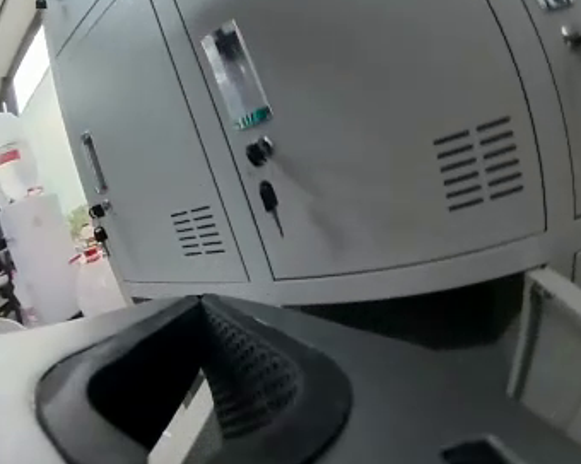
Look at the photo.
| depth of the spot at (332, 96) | 0.203 m |
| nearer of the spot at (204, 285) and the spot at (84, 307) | The spot at (204, 285) |
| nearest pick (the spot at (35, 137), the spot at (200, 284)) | The spot at (200, 284) |
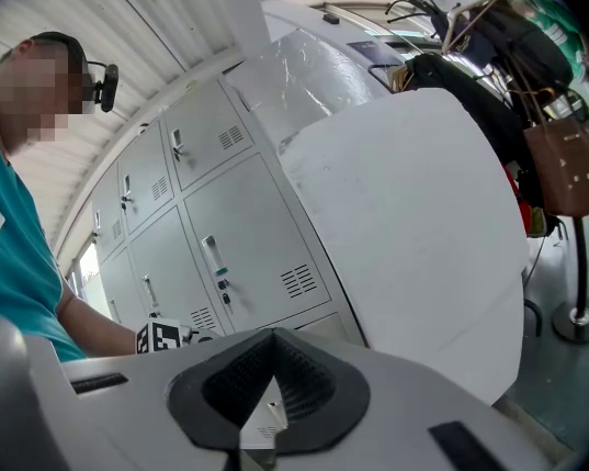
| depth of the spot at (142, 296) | 0.404 m |
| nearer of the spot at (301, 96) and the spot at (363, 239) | The spot at (363, 239) |
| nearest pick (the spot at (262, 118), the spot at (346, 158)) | The spot at (346, 158) |
